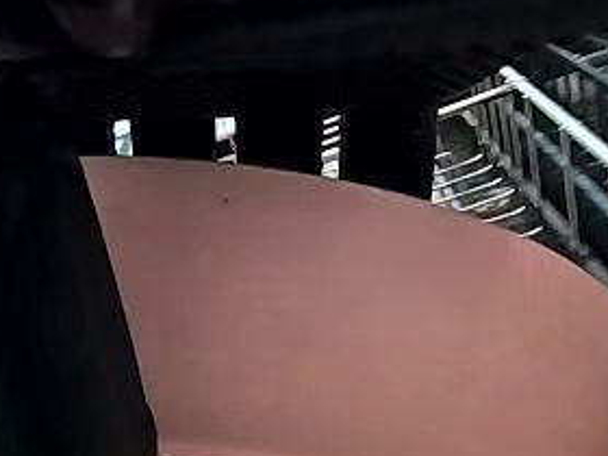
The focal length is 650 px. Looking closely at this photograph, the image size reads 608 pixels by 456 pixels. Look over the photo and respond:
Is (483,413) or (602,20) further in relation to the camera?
(483,413)

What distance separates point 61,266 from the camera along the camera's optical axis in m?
0.054

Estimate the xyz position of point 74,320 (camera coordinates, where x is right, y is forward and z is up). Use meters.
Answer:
(-0.020, 0.055, -0.008)

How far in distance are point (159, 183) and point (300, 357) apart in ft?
0.107

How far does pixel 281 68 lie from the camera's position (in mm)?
69

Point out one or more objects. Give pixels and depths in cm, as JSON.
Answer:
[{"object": "dish", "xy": [383, 361], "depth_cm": 9.6}]

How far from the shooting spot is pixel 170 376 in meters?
0.093

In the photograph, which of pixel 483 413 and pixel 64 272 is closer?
pixel 64 272

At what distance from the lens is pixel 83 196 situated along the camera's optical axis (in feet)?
0.194

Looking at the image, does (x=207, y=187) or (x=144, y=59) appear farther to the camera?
(x=207, y=187)

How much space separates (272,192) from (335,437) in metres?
0.040

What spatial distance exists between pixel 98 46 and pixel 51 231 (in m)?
0.016

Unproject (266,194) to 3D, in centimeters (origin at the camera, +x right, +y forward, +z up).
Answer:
(-0.5, 8.6, 0.4)

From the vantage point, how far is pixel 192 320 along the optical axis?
89 millimetres

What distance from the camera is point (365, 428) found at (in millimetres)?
100

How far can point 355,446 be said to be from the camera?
10.0 centimetres

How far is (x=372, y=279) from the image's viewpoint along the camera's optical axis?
0.300 feet
